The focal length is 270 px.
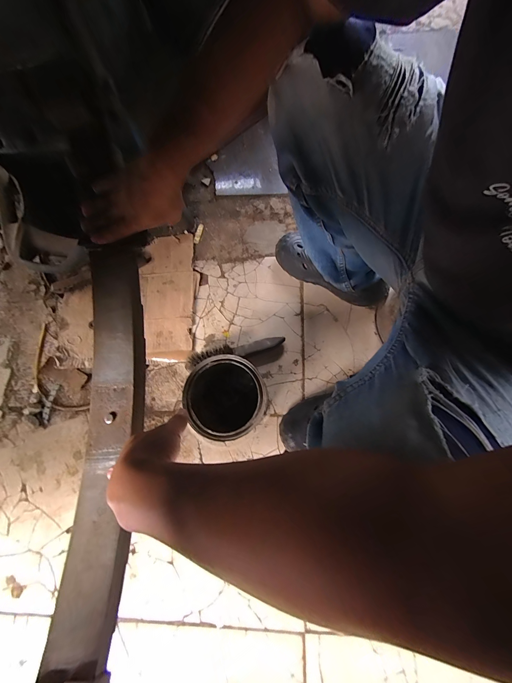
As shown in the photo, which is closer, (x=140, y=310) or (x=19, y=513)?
(x=140, y=310)

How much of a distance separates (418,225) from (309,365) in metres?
0.358

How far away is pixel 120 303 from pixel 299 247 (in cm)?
41.7

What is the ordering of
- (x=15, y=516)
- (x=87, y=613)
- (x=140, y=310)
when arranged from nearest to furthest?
1. (x=87, y=613)
2. (x=140, y=310)
3. (x=15, y=516)

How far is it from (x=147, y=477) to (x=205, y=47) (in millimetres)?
407

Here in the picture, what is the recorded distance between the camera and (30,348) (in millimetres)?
663

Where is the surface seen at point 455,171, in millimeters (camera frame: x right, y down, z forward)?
(166, -141, 222)

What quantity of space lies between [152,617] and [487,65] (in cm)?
89.4

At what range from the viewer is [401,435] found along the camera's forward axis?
20.3cm

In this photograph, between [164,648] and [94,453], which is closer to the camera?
[94,453]

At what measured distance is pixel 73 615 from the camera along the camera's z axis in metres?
0.288

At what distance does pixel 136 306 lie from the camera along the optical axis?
0.427 metres

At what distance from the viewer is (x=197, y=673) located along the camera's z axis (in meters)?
0.500

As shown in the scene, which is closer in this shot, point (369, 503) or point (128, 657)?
point (369, 503)

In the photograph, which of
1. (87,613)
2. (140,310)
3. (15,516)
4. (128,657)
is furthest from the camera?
(15,516)

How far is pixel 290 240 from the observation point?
64.3cm

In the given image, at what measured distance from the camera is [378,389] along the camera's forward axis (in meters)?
0.249

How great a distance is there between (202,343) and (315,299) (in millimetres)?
298

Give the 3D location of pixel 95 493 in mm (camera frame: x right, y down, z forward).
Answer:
(-206, 195, 343)

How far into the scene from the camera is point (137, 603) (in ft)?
1.788

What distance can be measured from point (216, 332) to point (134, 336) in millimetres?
271

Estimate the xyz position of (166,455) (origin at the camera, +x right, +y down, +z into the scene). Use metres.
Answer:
(-0.084, 0.107, 0.251)

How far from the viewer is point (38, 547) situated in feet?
1.842
